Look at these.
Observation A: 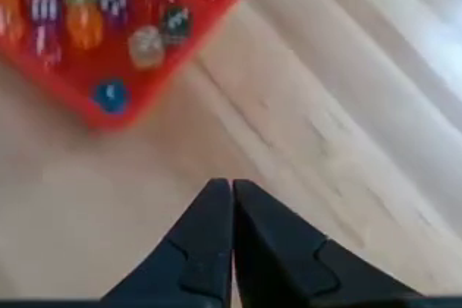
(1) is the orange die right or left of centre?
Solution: left
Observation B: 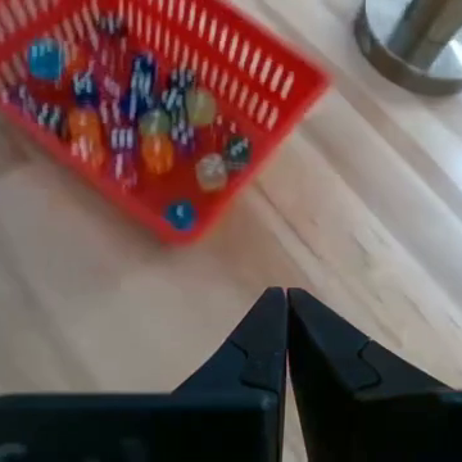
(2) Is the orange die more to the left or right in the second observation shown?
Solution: left
